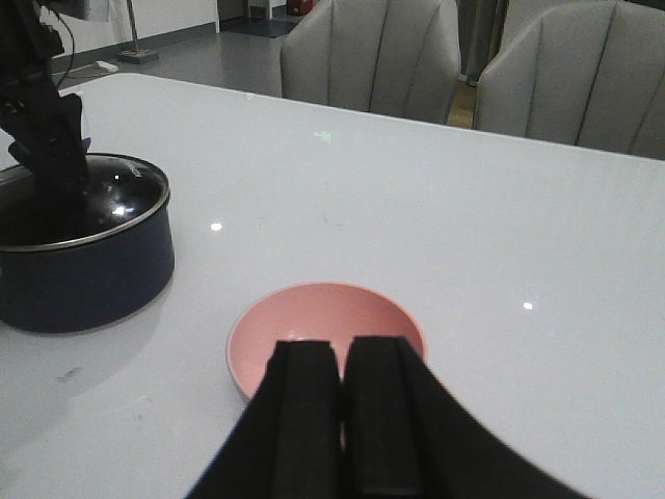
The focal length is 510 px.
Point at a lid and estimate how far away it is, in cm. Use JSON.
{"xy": [126, 191], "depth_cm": 44.4}
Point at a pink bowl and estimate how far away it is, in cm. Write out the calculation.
Location: (334, 312)
Edge pixels: (227, 352), (404, 311)
Apparent size = √((404 − 227)² + (352 − 311)²) = 182 px
Actual size ≈ 13.3 cm
Depth = focal length × actual size ÷ apparent size = 510 × 13.3 ÷ 182 = 37.3 cm
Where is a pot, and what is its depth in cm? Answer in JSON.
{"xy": [86, 257], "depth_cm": 39.0}
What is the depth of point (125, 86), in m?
1.02
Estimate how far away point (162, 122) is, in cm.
86.6
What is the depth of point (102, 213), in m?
0.41
